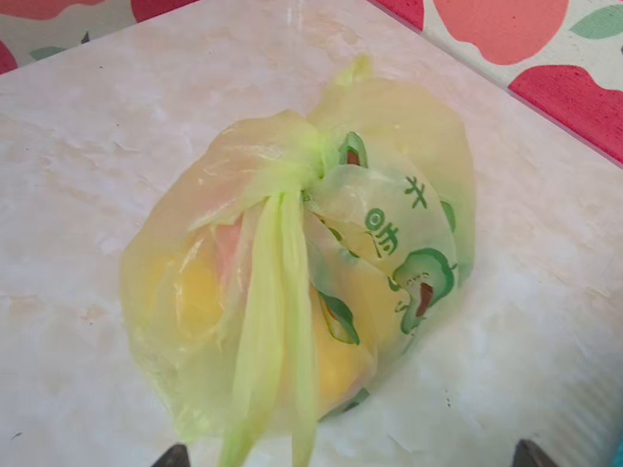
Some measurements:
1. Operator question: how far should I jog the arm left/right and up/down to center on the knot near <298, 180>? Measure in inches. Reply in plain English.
The move is 1.0 inches left and 0.5 inches up.
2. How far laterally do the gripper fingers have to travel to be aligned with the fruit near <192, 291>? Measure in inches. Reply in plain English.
About 3.1 inches left, I think.
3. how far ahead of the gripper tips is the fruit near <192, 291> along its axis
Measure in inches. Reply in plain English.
About 4.4 inches along the axis.
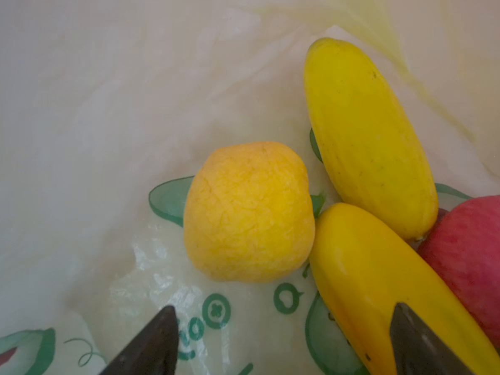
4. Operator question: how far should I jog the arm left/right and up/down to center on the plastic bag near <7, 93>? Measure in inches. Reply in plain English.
The move is 6.8 inches left and 1.6 inches up.
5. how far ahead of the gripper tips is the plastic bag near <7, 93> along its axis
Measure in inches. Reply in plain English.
About 4.6 inches along the axis.
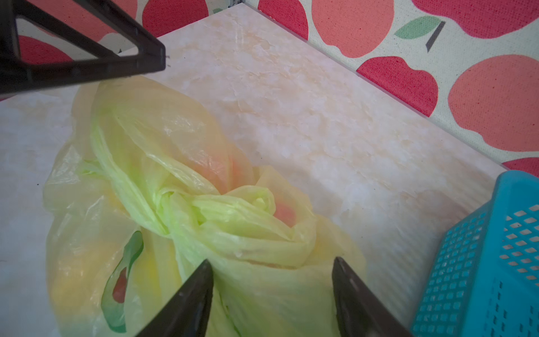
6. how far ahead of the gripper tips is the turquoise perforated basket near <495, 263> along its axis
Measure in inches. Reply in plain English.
About 1.6 inches along the axis.
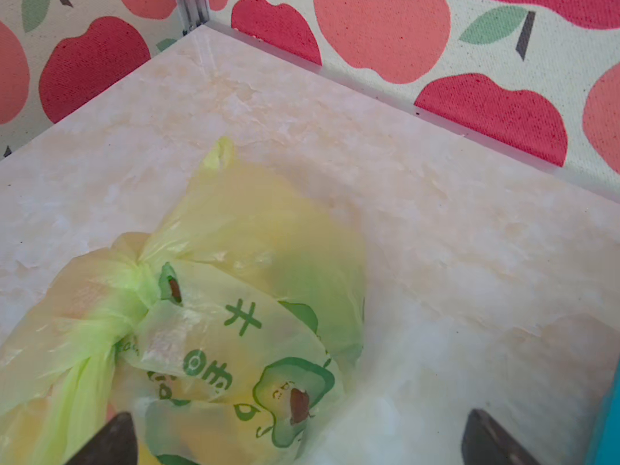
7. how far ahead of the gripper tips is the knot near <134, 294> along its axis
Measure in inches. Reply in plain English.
About 4.2 inches along the axis.
